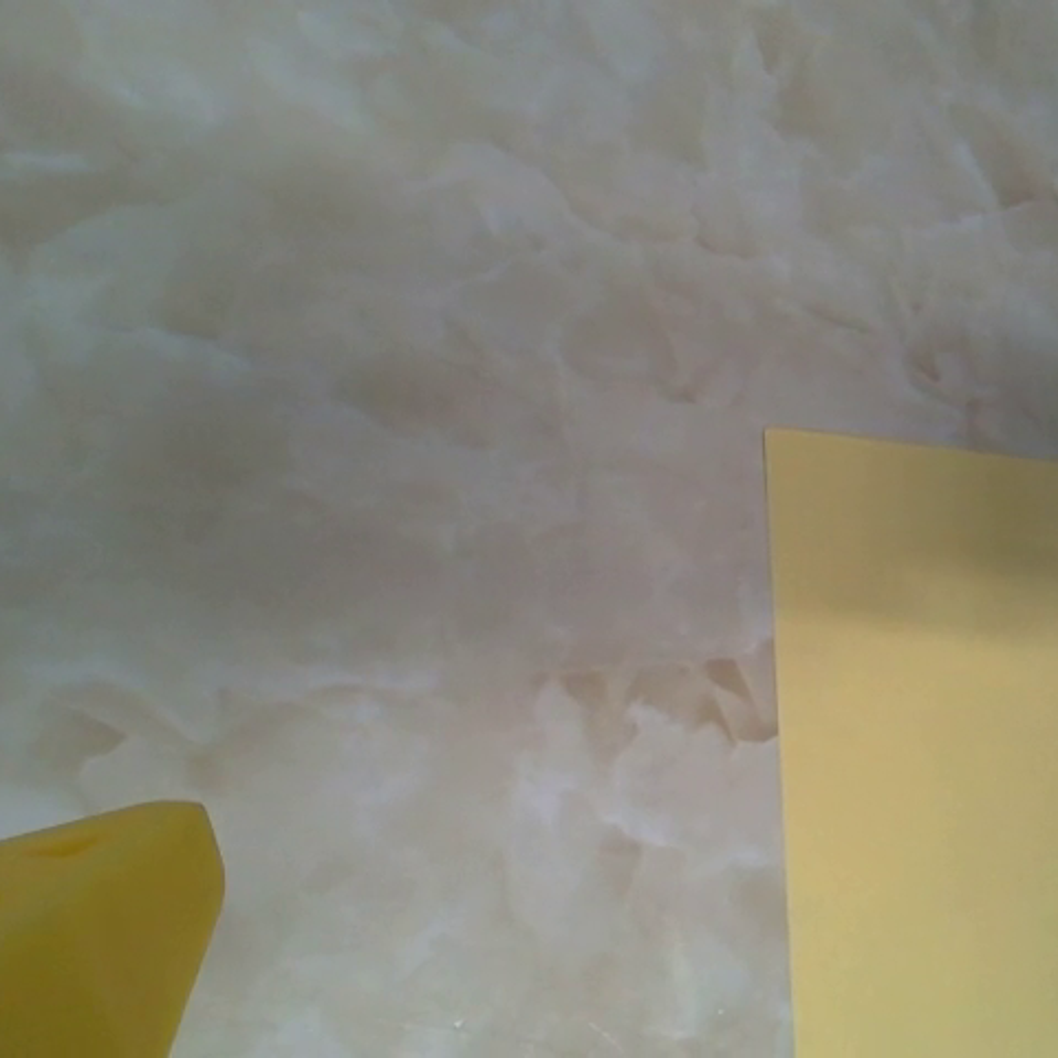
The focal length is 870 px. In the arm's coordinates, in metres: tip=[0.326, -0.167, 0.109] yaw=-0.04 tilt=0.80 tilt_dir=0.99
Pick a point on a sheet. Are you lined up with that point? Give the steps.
Sheet: pixel (977, 752)
Going straight down, the gripper lands at: (425, 788)
Offset right in the picture ≈ 0.154 m
Offset up in the picture ≈ 0.006 m
Picture right, in the arm's axes = (cos(yaw), sin(yaw)) = (cos(-0.04), sin(-0.04)) = (0.999, -0.040)
Picture up, in the arm's axes = (-sin(yaw), cos(yaw)) = (0.040, 0.999)
Move = offset right × picture right + offset up × picture up = 0.154 × (0.999, -0.040) + 0.006 × (0.040, 0.999) = (0.154, 0.000) m
New position = tip + move = (0.326, -0.167) + (0.154, 0.000) = (0.480, -0.167) m
Length of the move = √(0.154² + 0.000²) = 0.154 m
Lined up (within 0.02 m)? 0.154 ≥ 0.02, so no
